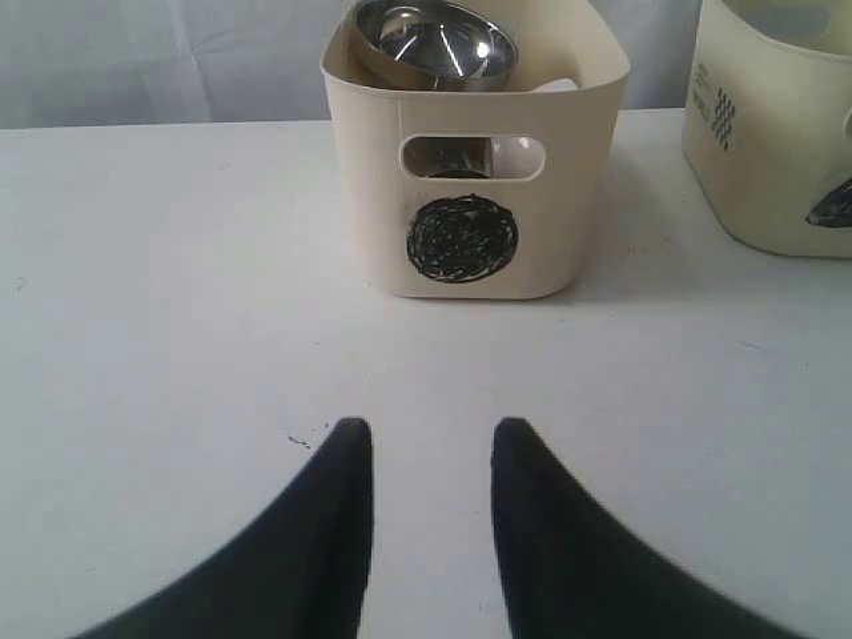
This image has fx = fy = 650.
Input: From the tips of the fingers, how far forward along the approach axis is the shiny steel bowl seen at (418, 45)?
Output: 41.0 cm
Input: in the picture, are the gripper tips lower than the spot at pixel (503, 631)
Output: No
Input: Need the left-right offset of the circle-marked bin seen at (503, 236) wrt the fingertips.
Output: Right 4.5 cm
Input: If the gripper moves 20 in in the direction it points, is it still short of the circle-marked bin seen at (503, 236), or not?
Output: No
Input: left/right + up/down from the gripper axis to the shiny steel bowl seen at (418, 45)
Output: Left 0.5 cm, up 7.0 cm
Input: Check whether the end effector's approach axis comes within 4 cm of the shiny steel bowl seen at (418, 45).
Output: No
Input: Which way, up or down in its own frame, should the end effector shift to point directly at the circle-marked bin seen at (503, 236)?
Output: Down
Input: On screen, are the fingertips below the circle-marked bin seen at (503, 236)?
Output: Yes
